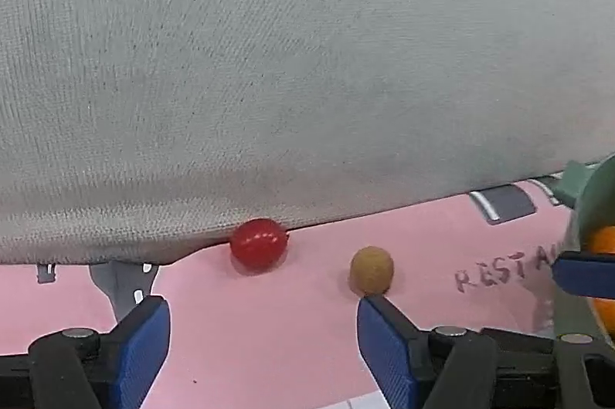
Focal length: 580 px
<question>For a 4.6cm opening, is the red cherry tomato at (256, 241) narrow enough?
[A] No
[B] Yes</question>
<answer>[B]</answer>
<question>Give the 3D distance separating the red cherry tomato at (256, 241) and the pink cloth at (265, 346).
[A] 6.4cm
[B] 13.9cm
[C] 1.4cm
[D] 3.0cm</question>
<answer>[A]</answer>
<question>Find the depth of the pink cloth at (265, 346).
[A] 112.9cm
[B] 58.2cm
[C] 30.0cm
[D] 15.5cm</question>
<answer>[C]</answer>
